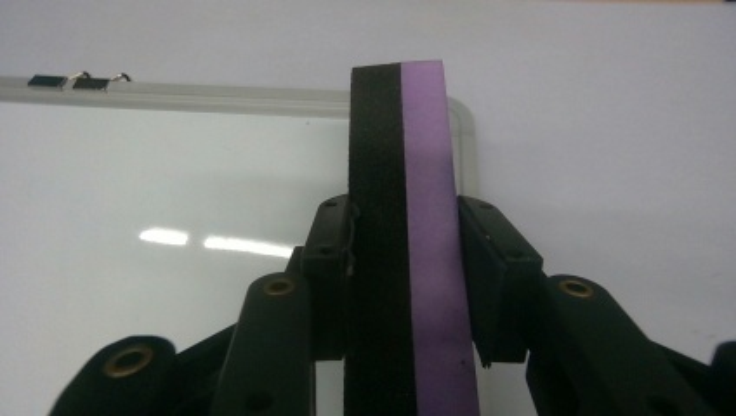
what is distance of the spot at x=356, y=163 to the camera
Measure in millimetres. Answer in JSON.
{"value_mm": 107}
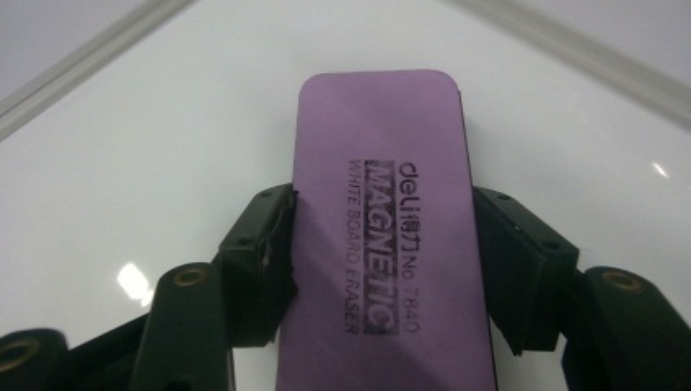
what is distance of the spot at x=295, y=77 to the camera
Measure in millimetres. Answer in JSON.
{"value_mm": 151}
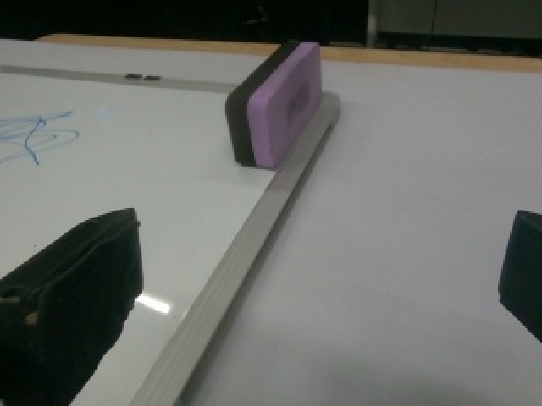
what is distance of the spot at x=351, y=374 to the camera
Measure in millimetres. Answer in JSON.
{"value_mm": 151}
